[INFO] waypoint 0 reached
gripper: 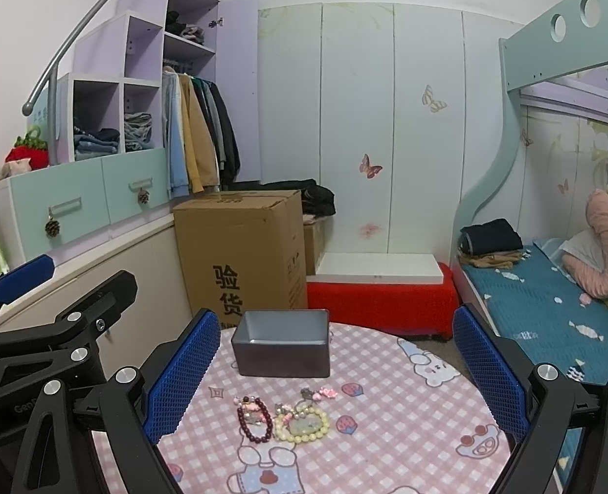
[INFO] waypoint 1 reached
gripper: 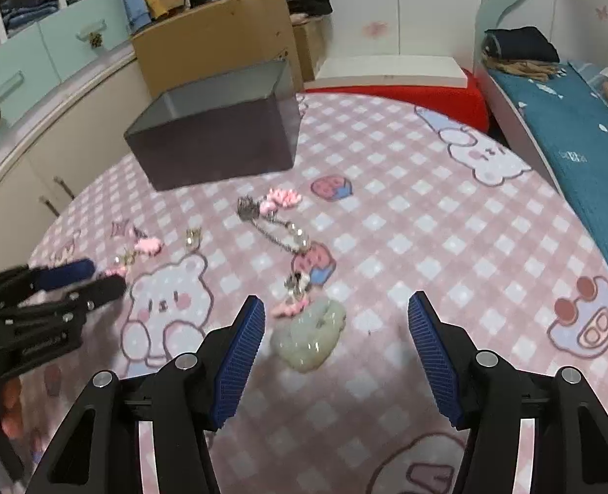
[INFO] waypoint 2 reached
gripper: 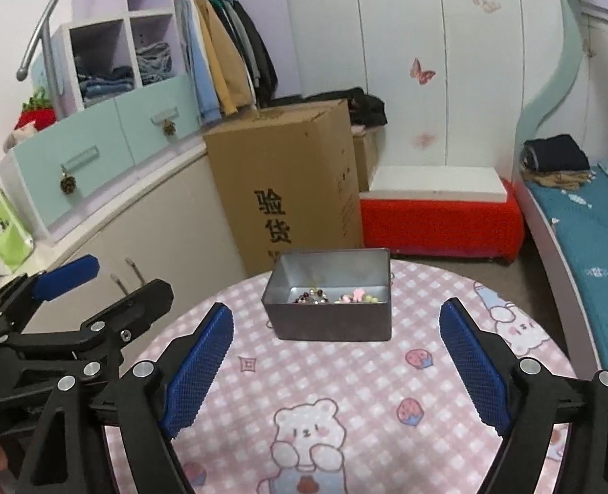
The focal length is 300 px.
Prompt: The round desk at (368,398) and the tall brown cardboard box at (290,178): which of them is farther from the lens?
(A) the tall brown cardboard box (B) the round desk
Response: (A)

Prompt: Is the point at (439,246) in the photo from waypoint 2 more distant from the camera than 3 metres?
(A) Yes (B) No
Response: (B)

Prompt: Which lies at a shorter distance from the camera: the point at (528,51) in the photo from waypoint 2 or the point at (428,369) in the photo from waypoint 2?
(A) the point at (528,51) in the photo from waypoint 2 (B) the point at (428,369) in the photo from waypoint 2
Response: (B)

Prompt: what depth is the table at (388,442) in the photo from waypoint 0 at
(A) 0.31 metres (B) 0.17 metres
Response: (A)

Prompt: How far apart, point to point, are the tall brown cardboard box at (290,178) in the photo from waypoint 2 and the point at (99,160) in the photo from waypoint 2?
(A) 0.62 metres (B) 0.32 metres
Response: (A)

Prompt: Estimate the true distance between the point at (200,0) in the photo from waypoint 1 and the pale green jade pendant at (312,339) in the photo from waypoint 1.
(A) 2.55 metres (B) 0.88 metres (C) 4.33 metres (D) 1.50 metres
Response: (D)

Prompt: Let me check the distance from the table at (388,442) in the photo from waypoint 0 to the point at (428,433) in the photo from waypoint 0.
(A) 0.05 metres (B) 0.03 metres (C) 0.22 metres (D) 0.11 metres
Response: (A)

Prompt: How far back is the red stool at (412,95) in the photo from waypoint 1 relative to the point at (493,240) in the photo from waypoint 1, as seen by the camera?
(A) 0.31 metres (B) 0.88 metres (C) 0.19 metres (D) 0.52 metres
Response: (B)

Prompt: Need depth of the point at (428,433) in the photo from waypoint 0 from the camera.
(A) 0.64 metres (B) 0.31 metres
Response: (B)

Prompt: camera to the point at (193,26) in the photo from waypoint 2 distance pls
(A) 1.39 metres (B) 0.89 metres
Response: (B)

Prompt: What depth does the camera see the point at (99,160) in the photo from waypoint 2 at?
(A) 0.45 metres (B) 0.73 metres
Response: (B)

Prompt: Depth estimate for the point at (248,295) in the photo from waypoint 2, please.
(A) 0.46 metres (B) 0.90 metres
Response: (A)

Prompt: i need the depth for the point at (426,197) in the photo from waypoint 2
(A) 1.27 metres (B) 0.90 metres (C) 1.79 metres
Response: (A)

